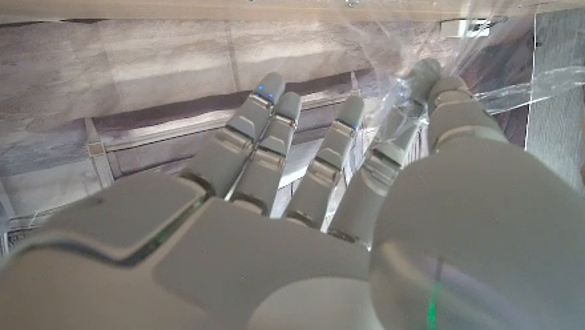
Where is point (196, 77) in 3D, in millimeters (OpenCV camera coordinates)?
(-209, -178, 657)

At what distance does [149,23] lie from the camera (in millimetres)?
603

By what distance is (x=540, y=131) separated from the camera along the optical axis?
72.24 inches

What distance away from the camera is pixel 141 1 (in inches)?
17.03

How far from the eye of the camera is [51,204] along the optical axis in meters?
0.633

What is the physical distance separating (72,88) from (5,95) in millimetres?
102

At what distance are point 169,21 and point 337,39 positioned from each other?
39.3 cm

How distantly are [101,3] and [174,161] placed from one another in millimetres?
325

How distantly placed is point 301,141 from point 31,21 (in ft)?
1.829

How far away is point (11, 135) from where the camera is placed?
23.23 inches

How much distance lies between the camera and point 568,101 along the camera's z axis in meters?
1.617

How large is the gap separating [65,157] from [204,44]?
1.125ft

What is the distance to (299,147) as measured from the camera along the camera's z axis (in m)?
0.763

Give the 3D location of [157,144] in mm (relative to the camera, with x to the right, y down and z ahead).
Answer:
(-289, -43, 663)

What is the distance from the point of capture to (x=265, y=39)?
0.689 m

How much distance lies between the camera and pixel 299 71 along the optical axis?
0.733 meters

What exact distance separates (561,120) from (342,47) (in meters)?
1.786

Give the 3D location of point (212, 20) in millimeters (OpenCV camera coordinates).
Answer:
(-172, -289, 639)
